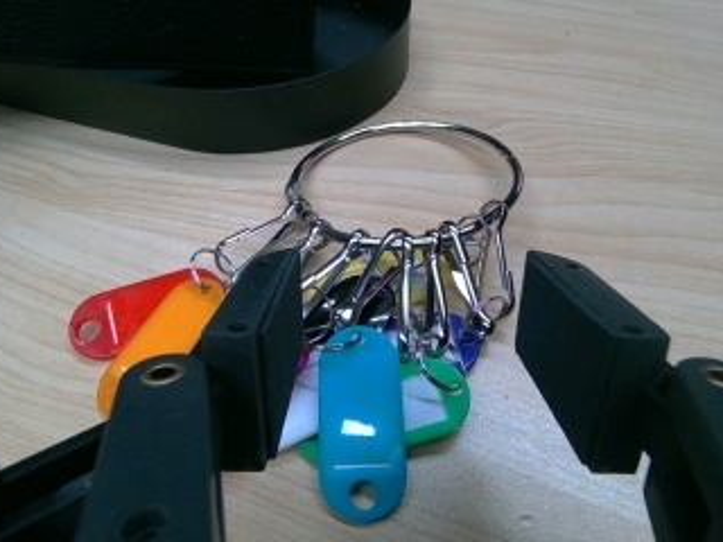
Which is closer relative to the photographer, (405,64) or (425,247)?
(425,247)

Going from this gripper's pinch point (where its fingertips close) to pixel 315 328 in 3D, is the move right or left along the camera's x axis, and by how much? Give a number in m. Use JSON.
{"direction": "left", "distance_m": 0.025}

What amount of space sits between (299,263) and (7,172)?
0.584 ft

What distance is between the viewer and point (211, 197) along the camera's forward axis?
194 millimetres

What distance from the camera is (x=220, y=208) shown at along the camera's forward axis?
0.622 feet

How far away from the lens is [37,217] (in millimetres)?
190

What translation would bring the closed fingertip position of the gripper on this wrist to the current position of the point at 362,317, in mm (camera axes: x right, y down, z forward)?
(-11, 7, 32)

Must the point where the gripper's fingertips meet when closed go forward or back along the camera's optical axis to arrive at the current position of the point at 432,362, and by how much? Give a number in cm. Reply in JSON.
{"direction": "forward", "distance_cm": 2.2}

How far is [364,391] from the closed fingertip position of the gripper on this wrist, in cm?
2.9

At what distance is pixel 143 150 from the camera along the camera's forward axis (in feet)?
0.705

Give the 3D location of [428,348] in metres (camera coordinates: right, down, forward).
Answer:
(0.019, 0.022, 0.138)

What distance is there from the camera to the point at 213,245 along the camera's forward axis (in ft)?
0.584

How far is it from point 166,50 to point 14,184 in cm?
8.3

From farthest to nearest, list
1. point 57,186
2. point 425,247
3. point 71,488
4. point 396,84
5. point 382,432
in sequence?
point 396,84, point 57,186, point 425,247, point 382,432, point 71,488

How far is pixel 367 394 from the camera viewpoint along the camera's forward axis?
124mm

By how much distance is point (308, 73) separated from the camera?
8.67 inches

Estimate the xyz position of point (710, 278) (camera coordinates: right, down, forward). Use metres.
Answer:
(0.116, 0.003, 0.160)

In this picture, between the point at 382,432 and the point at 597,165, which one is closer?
the point at 382,432

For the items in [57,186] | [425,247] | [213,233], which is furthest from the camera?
[57,186]

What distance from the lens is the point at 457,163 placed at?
20.2cm

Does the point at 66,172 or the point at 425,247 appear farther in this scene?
the point at 66,172

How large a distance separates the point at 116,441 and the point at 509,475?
0.328 feet

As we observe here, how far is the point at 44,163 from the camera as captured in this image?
211 mm

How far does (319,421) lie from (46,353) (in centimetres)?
9.2

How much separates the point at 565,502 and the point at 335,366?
0.066 meters

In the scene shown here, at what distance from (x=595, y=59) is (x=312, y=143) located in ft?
0.511

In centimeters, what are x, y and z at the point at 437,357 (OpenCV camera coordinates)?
(2.1, 2.4, 13.6)
